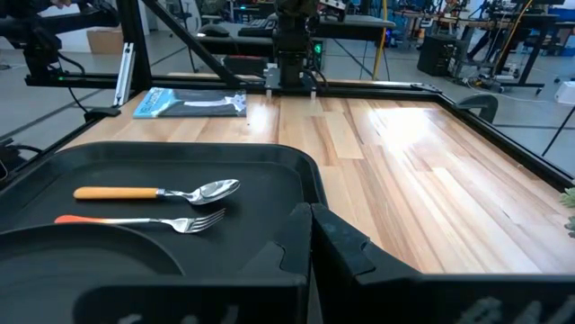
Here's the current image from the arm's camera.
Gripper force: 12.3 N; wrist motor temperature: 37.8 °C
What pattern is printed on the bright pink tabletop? It isn't pink; it's a light brown wood-grain tabletop.
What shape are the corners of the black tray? The corners of the black tray are rounded.
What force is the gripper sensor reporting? The gripper force reading is 12.3 N.
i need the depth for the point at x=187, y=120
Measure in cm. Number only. 55.3
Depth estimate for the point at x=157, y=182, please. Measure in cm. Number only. 37.3
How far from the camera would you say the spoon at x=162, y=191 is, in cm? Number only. 33.6
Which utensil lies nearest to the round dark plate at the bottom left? A fork
